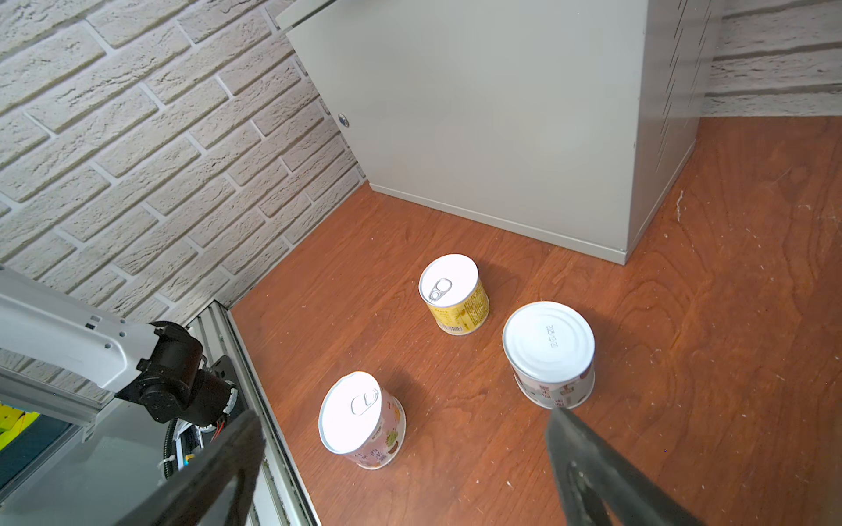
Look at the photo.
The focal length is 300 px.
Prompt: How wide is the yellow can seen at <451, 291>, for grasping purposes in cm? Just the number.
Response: 6.6

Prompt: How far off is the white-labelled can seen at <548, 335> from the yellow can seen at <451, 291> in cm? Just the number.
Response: 11.4

